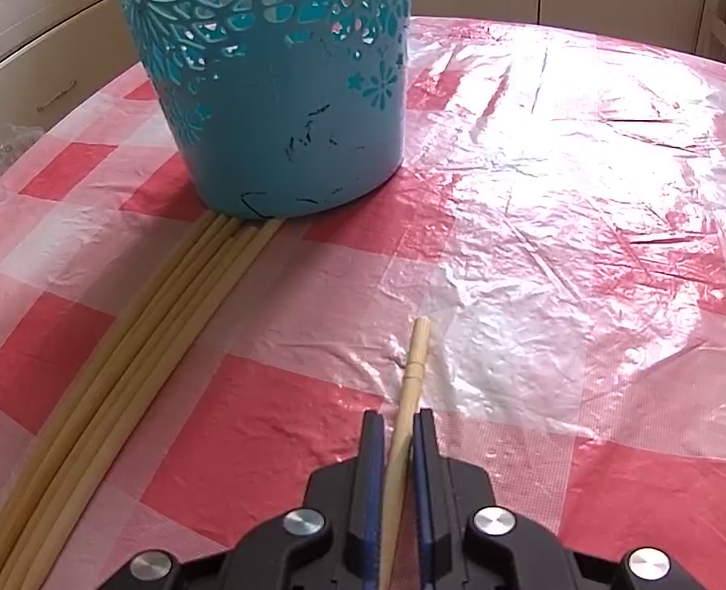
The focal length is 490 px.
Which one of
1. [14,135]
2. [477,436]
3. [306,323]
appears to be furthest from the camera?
[14,135]

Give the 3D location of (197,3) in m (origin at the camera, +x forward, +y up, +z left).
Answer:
(0.129, 0.091, 0.054)

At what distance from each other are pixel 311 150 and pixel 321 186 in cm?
1.7

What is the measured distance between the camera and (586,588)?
0.06 meters

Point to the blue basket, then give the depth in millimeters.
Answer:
(265, 12), 134 millimeters

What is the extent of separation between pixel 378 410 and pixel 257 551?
0.234 ft

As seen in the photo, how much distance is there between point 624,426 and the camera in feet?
0.39

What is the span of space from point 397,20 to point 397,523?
0.554ft

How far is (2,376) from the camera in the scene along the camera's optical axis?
6.39 inches

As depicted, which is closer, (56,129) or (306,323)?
(306,323)

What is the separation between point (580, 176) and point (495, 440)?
13.5 cm

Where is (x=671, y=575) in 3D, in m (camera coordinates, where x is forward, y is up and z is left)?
(0.056, -0.043, -0.047)

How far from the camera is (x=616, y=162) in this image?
0.673 ft

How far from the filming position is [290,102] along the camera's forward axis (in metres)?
0.16

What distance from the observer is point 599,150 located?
21.3 centimetres

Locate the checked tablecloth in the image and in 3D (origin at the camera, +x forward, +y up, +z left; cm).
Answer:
(641, 284), at (15.4, 0.4, -9.8)

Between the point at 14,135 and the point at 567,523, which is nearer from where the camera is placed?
the point at 567,523

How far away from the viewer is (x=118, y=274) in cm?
19.4

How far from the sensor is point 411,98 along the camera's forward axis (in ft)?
0.88
